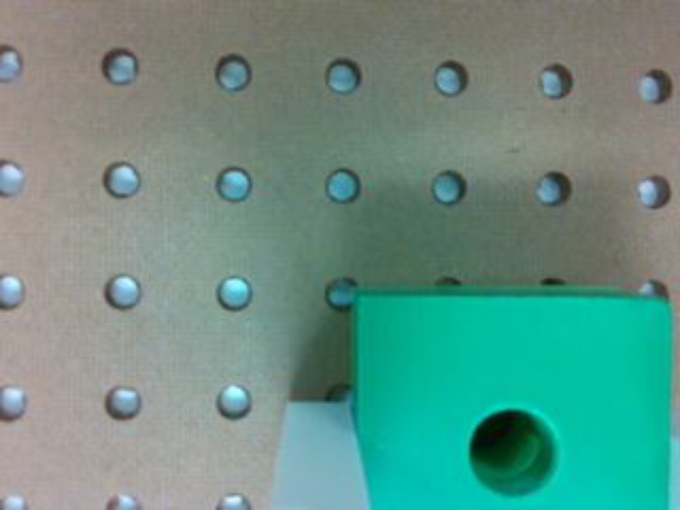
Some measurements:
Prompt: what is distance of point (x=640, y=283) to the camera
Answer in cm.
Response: 16.0 centimeters

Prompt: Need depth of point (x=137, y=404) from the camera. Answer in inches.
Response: 6.0 inches

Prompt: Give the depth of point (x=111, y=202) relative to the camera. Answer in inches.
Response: 5.9 inches

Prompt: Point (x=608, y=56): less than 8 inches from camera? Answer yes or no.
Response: Yes

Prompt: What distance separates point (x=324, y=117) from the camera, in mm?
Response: 152 millimeters

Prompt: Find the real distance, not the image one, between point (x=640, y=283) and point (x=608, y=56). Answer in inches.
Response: 2.2 inches

